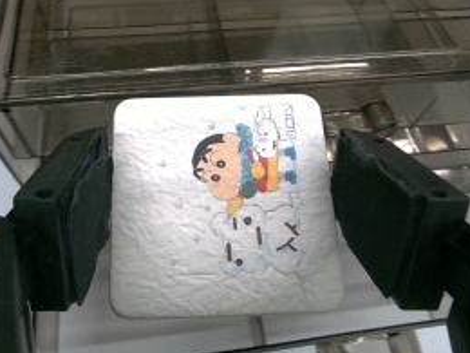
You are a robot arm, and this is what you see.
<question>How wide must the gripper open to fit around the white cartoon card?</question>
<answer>53mm</answer>
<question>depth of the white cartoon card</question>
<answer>94mm</answer>
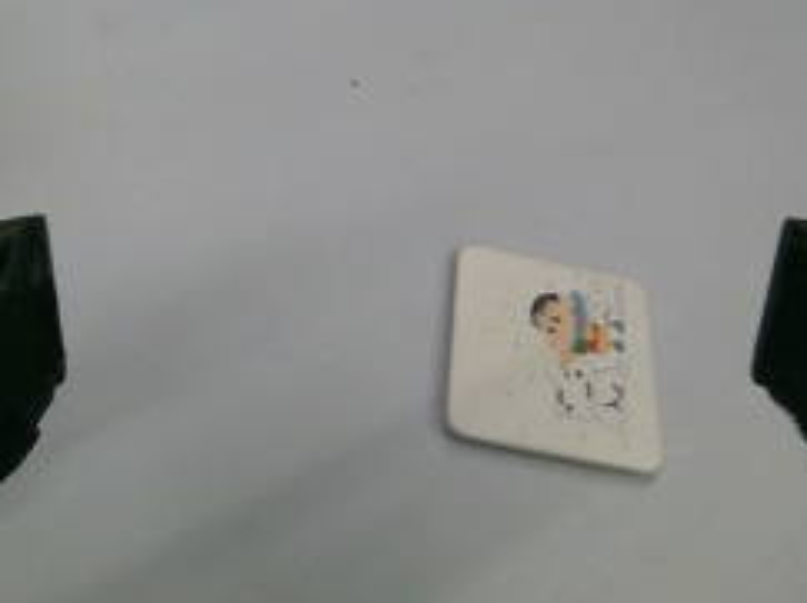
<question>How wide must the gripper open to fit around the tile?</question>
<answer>57mm</answer>
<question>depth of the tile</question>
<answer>192mm</answer>
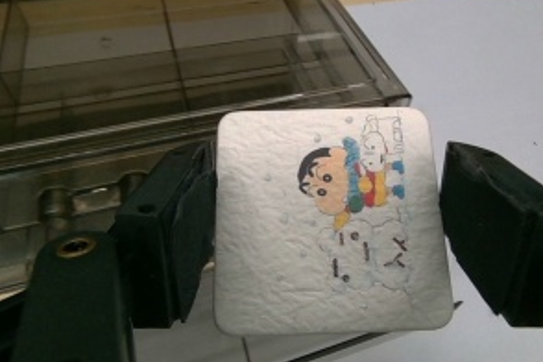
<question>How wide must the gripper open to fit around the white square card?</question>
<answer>53mm</answer>
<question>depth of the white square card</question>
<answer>93mm</answer>
